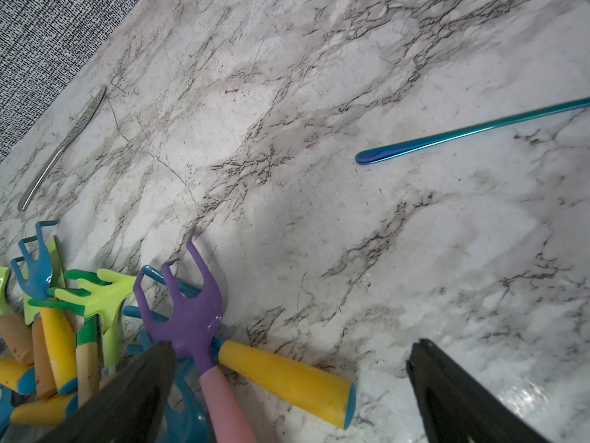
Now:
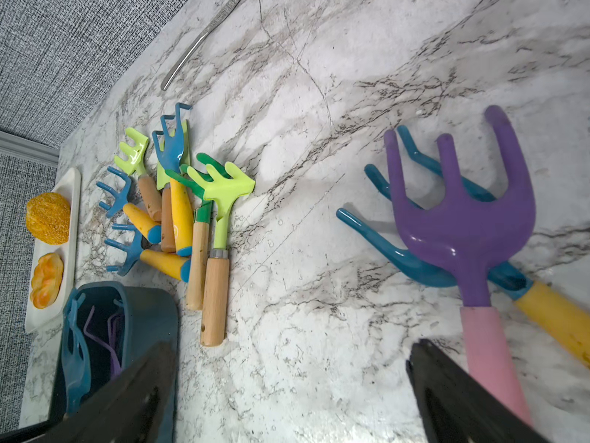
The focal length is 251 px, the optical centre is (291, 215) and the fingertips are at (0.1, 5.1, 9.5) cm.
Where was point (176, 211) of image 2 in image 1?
[52, 342]
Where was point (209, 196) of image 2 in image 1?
[92, 310]
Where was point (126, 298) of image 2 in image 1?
out of view
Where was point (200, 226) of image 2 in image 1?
[85, 349]
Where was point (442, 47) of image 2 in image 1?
[261, 130]
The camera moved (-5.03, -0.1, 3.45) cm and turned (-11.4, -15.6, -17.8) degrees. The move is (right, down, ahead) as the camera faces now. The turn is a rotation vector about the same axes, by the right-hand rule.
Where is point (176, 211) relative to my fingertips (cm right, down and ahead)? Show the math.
Same point in image 1: (52, 342)
Lens distortion: small
Without the rotation = (52, 342) rotated by (11.4, 15.6, 17.8) degrees = (151, 217)
Disparity in x = 151 - 176 = -25 px
Pixels from centre = 151 - 291 = -140 px
Depth = (focal length * move right - pixels from centre * move ahead) / disparity = (251 * (-5.03) - (-140) * 3.45) / (-25) = (-1262.53 - (-483)) / (-25) = -779.53 / (-25) = 31.2 cm
Right of the camera = (x - centre x) * depth / focal length = (176 - 291) * 31.2 / 251 = -14.3 cm
Down from the camera = (y - centre y) * depth / focal length = (211 - 215) * 31.2 / 251 = -0.5 cm
Offset = (right, down, depth) - fingertips = (-14.3, -0.5, 31.2) - (0.1, 5.1, 9.5) = (-14.4, -5.6, 21.7) cm
Between the fingers? no
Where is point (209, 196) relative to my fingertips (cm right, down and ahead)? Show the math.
Same point in image 1: (92, 310)
Lens distortion: small
Without the rotation = (92, 310) rotated by (11.4, 15.6, 17.8) degrees = (180, 203)
Disparity in x = 180 - 209 = -29 px
Pixels from centre = 180 - 291 = -111 px
Depth = (focal length * move right - pixels from centre * move ahead) / disparity = (251 * (-5.03) - (-111) * 3.45) / (-29) = (-1262.53 - (-382.95)) / (-29) = -879.58 / (-29) = 30.3 cm
Right of the camera ~ -9.8 cm
Down from the camera ~ -2.1 cm
Offset = (right, down, depth) - fingertips = (-9.8, -2.1, 30.3) - (0.1, 5.1, 9.5) = (-9.9, -7.2, 20.8) cm
Between the fingers? no
